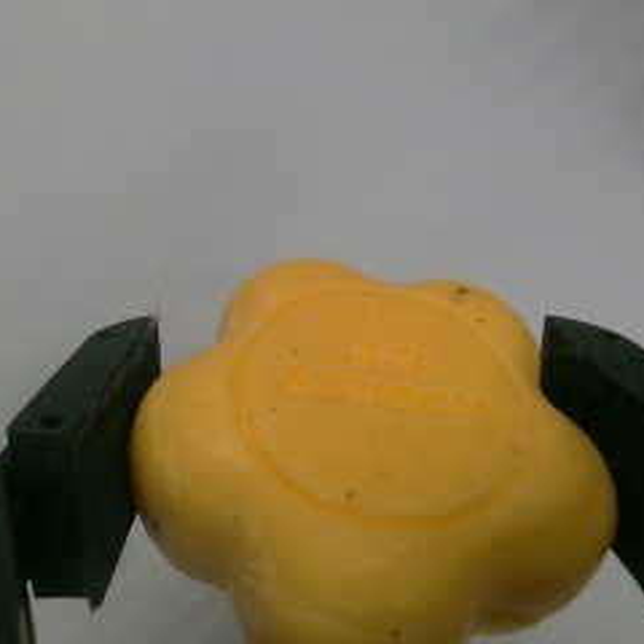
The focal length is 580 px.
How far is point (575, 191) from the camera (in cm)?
21.7
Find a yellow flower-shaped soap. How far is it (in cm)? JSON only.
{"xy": [371, 487], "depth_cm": 6.6}
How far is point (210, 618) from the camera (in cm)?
14.6
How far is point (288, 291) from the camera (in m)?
0.089
